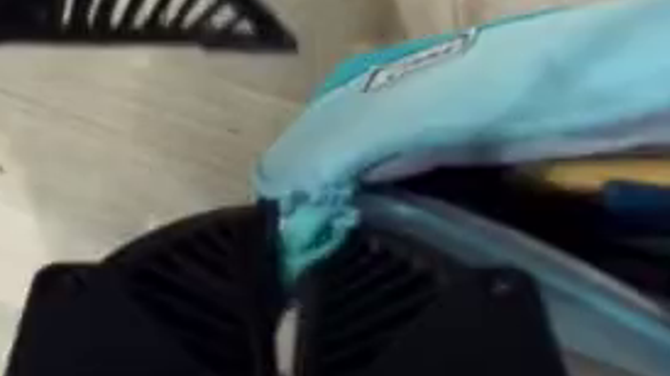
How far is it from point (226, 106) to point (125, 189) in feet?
0.208

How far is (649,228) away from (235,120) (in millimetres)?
170

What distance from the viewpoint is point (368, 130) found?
0.668 feet

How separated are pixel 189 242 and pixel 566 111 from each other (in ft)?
0.290

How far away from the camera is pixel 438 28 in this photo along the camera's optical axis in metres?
0.301

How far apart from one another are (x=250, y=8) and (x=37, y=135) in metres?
0.197

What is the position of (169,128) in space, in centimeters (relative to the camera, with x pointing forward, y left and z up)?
(36.0, 6.7, 2.5)

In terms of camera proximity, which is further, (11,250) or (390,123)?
(11,250)

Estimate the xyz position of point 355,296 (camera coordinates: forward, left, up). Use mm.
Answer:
(154, -3, -18)

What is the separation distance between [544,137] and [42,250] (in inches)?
10.60

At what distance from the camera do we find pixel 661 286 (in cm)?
23.1

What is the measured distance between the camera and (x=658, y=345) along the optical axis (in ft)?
0.697

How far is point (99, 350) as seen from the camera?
0.130 m

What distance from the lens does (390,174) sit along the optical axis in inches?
8.21

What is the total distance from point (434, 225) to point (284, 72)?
141 millimetres

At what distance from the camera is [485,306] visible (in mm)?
141

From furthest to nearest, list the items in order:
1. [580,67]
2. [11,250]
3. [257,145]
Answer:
1. [11,250]
2. [257,145]
3. [580,67]

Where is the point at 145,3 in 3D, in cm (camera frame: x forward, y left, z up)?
(23.3, 5.1, 4.9)

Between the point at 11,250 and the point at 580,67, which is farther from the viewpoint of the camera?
the point at 11,250

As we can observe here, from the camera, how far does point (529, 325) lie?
13.8 cm

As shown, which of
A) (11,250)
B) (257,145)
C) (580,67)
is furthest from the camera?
(11,250)

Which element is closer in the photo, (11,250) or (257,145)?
(257,145)

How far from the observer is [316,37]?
0.323 metres
